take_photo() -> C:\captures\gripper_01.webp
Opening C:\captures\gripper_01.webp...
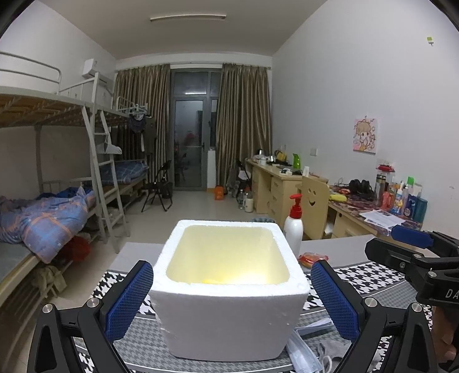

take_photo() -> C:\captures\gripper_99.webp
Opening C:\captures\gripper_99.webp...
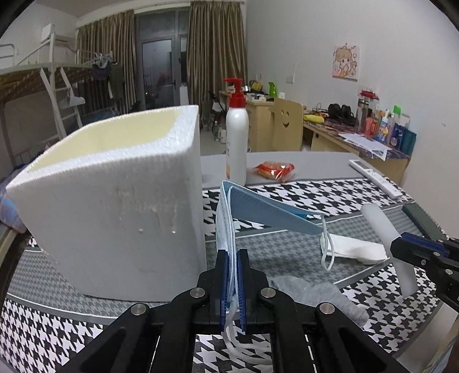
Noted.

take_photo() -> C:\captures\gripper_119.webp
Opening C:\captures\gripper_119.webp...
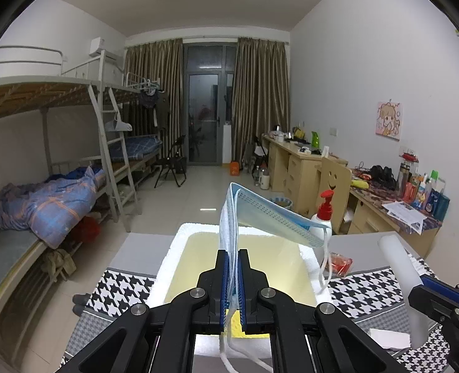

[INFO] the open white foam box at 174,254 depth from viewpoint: 20 cm
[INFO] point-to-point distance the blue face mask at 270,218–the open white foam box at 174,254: 12 cm
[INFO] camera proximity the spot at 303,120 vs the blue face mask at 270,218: the blue face mask at 270,218
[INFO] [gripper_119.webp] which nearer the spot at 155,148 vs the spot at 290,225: the spot at 290,225
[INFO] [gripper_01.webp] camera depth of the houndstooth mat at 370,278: 36 cm
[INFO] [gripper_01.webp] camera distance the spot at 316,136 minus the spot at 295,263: 190 cm
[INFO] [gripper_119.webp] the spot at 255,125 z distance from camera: 349 cm
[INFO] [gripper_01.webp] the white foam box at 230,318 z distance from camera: 16 cm
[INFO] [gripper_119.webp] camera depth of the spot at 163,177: 315 cm
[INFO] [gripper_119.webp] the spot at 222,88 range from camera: 339 cm
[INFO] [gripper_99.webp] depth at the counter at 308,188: 36 cm
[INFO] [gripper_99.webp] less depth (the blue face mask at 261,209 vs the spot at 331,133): the blue face mask at 261,209
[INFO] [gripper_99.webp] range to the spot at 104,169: 8 cm
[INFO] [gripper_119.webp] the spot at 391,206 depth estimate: 69 cm
